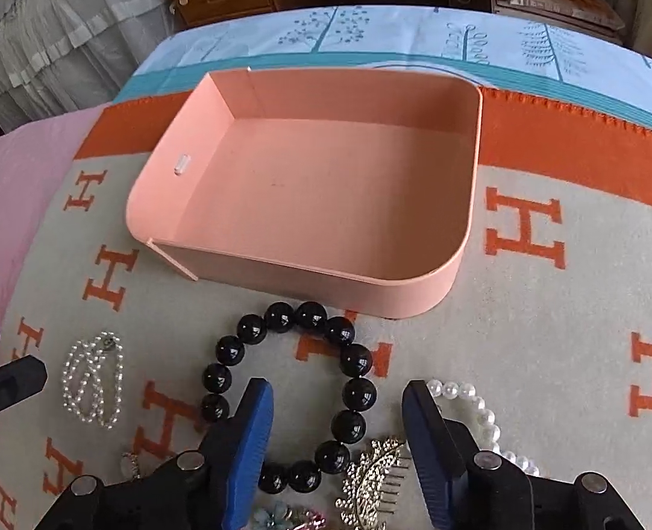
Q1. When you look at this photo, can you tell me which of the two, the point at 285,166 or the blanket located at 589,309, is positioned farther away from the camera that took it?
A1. The point at 285,166

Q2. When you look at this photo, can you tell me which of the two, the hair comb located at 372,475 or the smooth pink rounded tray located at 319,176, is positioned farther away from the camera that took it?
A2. The smooth pink rounded tray

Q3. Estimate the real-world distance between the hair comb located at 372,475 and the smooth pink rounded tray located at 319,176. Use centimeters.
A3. 16.6 centimeters

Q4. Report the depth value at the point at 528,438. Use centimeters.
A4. 13.5 centimeters

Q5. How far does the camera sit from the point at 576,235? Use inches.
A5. 6.7 inches

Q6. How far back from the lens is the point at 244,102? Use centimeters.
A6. 24.1 centimeters

